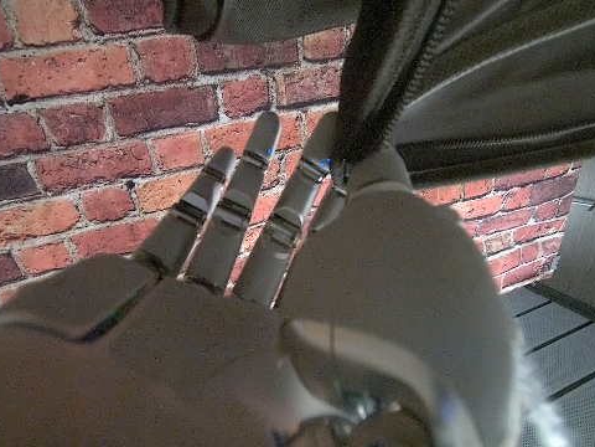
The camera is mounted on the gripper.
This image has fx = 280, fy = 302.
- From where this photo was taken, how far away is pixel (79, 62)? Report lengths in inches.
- About 16.3 inches.
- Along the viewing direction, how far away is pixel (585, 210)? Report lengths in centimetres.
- About 174.1 centimetres.
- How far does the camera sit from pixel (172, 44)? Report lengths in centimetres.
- About 45.0 centimetres.
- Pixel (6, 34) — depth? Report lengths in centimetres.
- About 37.0 centimetres.
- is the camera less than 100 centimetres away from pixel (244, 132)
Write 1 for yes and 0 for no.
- 1
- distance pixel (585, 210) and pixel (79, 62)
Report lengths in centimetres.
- About 237.2 centimetres.
